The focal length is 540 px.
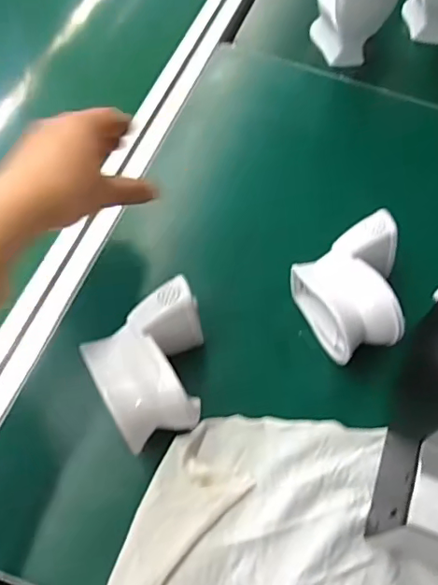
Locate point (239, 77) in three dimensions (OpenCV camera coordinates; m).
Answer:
(0.025, -0.263, 0.678)

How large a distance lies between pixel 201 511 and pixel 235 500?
0.027 meters

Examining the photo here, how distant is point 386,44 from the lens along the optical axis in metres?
0.722

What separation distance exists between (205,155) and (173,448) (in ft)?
1.285

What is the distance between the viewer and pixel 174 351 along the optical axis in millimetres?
418

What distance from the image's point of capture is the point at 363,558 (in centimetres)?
37.2

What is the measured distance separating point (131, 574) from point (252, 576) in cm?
8.4

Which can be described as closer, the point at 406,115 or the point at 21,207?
the point at 21,207

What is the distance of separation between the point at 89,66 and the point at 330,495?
1.578 metres

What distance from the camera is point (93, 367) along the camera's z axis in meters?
0.386

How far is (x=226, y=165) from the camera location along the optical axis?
660 millimetres

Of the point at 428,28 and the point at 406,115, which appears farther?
the point at 428,28

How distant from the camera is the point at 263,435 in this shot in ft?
1.364

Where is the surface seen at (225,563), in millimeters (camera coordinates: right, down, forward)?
(5, 191, 367)

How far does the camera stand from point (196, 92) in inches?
26.86

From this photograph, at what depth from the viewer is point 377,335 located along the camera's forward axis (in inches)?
16.75

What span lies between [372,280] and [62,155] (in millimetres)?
247

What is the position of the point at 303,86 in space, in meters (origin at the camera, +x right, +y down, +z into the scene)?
(0.100, -0.242, 0.652)

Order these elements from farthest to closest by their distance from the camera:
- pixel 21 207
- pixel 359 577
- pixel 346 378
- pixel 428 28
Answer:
pixel 428 28
pixel 346 378
pixel 359 577
pixel 21 207

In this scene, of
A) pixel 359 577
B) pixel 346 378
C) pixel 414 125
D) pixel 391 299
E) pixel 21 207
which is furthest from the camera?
pixel 414 125

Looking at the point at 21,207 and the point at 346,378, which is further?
the point at 346,378

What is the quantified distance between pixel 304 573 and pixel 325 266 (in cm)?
23.5

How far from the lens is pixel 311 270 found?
0.449 meters
